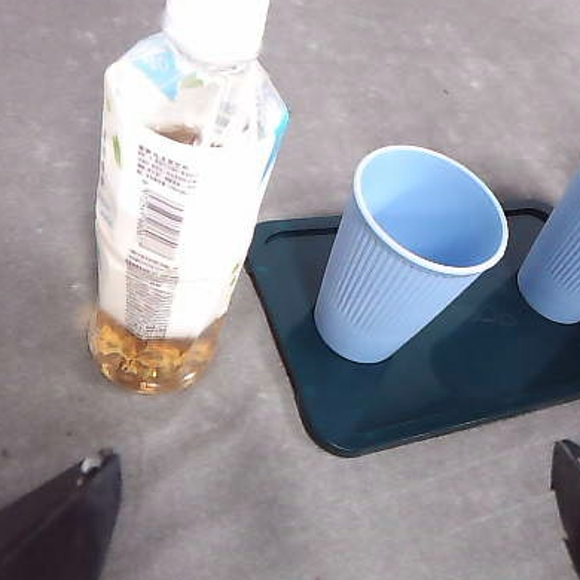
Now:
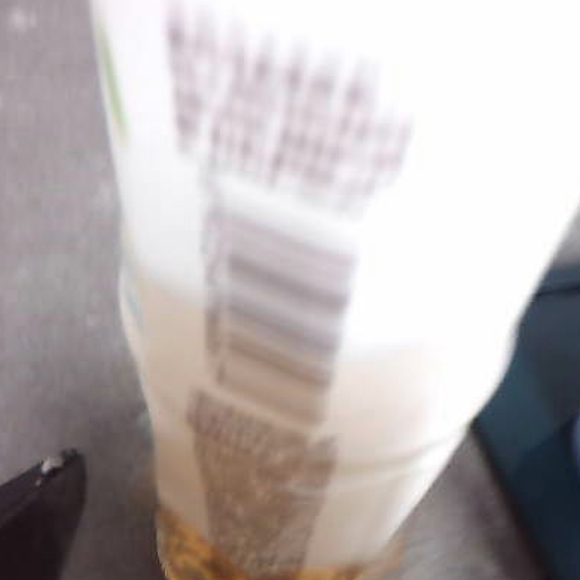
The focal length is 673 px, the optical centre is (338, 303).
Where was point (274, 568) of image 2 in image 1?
[153, 335]
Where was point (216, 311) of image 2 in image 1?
[142, 220]
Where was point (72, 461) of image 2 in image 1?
on the gripper
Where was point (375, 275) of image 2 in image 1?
[191, 212]
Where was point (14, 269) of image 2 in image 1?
out of view
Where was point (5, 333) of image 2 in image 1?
out of view
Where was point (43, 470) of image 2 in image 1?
on the gripper
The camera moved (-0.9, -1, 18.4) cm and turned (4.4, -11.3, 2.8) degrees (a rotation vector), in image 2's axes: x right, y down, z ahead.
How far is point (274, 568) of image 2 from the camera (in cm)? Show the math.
Same point in image 1: (153, 335)
Lens distortion: small
With the camera's turn undone = (153, 335) rotated by (-4.4, 11.3, -2.8) degrees = (292, 391)
Disparity in y = 391 − 568 = -177 px
Pixels from centre = 391 − 303 = 88 px
Depth = (focal length × move down − pixels from centre × move ahead) / disparity = (673 × (-1) − 88 × 18.4) / (-177) = (-673 − 1619.2) / (-177) = -2292.2 / (-177) = 13.0 cm
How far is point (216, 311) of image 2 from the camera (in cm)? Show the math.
Same point in image 1: (142, 220)
Lens distortion: small
With the camera's turn undone = (142, 220) rotated by (-4.4, 11.3, -2.8) degrees = (278, 280)
Disparity in x = 278 − 216 = 62 px
Pixels from centre = 278 − 338 = -60 px
Depth = (focal length × move right − pixels from centre × move ahead) / disparity = (673 × (-0.9) − (-60) × 18.4) / 62 = (-605.7 − (-1104)) / 62 = 498.3 / 62 = 8.0 cm
